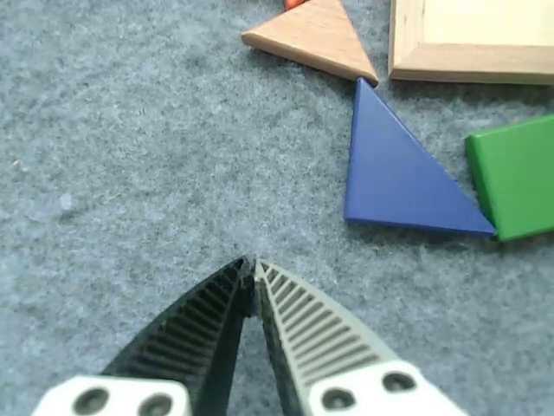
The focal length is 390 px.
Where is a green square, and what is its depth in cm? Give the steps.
Pixel: (520, 172)
Opposite edges: (507, 125), (531, 234)
Apparent span = sqrt((531 - 507)**2 + (234 - 125)**2) = 112 px
Real span ~ 3.4 cm
Distance from the camera = focal length * real span / apparent span = 390 * 3.4 / 112 = 11.8 cm
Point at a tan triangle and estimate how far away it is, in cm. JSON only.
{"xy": [311, 39], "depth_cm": 12.7}
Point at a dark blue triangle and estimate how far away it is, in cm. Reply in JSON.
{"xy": [395, 172], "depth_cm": 12.2}
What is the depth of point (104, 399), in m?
0.072
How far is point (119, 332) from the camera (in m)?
0.134
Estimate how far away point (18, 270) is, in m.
0.137
